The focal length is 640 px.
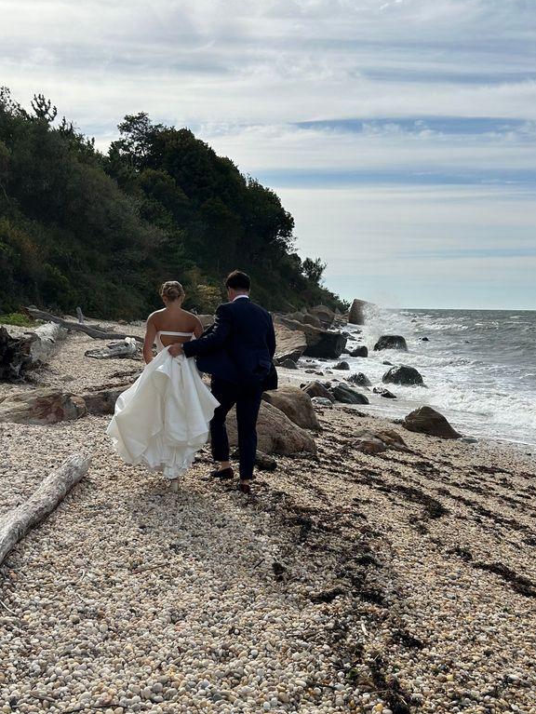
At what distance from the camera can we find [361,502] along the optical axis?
324 inches

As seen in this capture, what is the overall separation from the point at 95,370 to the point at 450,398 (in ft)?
41.5

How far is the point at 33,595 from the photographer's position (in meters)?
4.74

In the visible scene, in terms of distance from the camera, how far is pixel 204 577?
5.34 meters

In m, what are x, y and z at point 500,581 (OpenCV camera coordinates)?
(2.31, 2.23, 6.24)

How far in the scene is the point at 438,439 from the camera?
14586 millimetres

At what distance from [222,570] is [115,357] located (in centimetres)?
1349

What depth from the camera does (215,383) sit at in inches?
296

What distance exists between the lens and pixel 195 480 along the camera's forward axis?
25.1 ft

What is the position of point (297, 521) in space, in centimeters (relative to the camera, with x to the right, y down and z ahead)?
(32, 177, 679)

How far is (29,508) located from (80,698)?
249 centimetres

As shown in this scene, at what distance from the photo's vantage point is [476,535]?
7801 millimetres

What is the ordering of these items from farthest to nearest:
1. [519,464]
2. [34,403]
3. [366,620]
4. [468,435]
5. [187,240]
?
[187,240] > [468,435] > [519,464] > [34,403] > [366,620]

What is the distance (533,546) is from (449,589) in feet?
8.91

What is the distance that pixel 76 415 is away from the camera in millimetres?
10390

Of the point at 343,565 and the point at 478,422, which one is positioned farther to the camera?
the point at 478,422

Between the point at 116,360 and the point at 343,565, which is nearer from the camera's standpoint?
the point at 343,565

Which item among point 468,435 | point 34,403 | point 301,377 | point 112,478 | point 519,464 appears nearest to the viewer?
point 112,478

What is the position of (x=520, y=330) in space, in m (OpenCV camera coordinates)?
(25.06, -2.61, 64.04)

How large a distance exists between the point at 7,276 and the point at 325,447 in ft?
56.6

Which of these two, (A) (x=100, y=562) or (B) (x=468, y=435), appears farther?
(B) (x=468, y=435)

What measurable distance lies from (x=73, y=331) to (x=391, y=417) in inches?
478

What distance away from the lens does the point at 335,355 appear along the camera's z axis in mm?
33611
